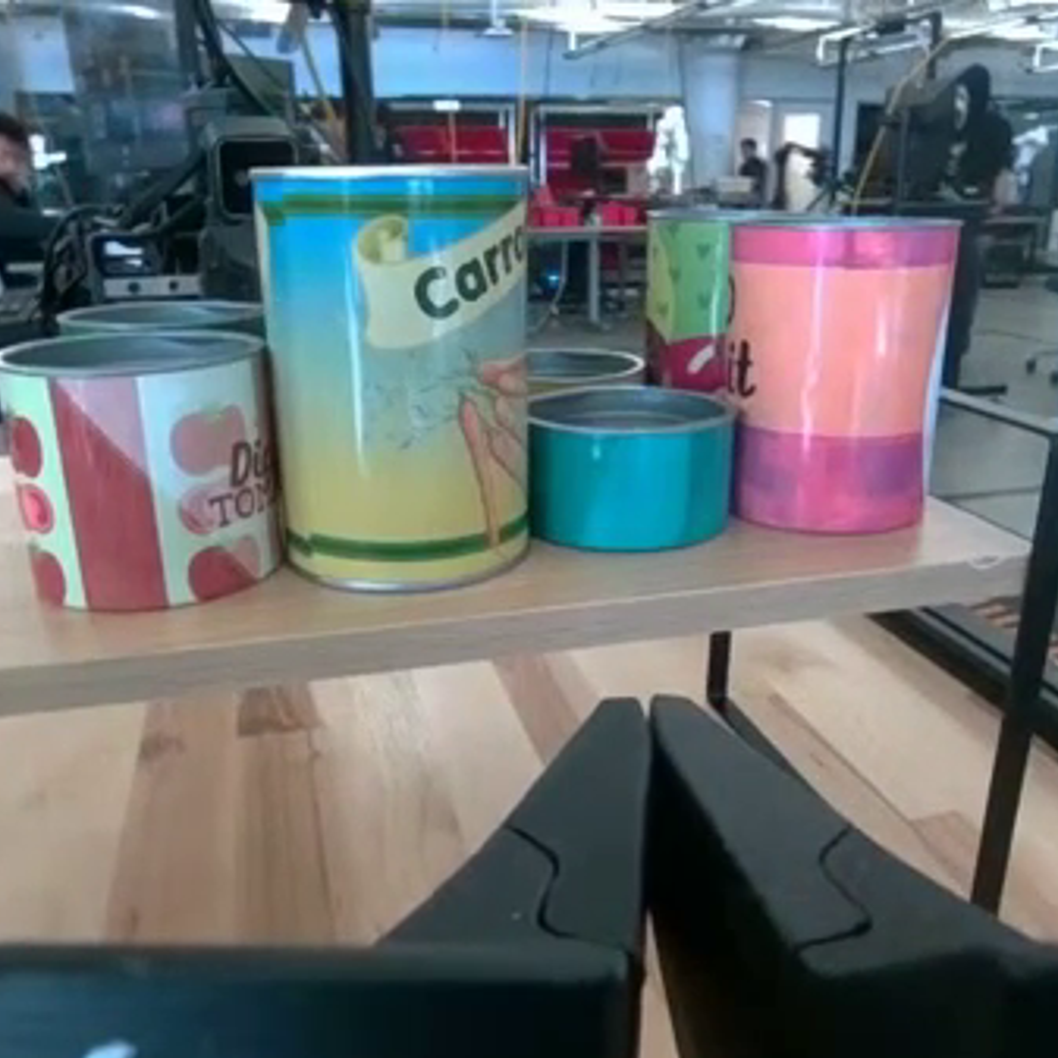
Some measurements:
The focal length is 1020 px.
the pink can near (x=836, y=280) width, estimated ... 5.5 centimeters
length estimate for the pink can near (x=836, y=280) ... 8.3 centimeters
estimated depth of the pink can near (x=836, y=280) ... 26.4 centimeters
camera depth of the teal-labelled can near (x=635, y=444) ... 26.6 centimeters
